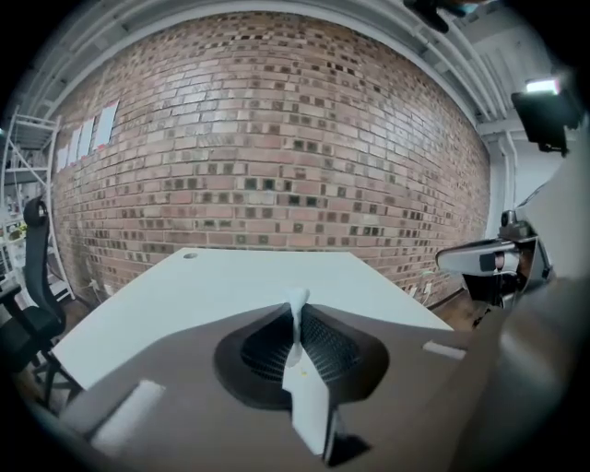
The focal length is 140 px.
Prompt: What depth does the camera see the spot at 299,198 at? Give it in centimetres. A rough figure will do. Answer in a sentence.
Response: From the lens, the spot at 299,198 is about 59 centimetres away.

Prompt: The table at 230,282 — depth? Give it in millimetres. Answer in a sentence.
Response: The table at 230,282 lies at roughly 352 millimetres from the camera.

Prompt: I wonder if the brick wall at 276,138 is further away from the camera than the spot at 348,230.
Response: no

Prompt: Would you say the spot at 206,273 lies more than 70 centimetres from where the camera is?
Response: no

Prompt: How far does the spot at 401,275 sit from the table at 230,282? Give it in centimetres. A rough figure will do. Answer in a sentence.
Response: distance from the table at 230,282 to the spot at 401,275 is roughly 104 centimetres

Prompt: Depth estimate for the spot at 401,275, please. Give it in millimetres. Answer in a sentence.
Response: Seen from the camera, the spot at 401,275 lies at a depth of 815 millimetres.

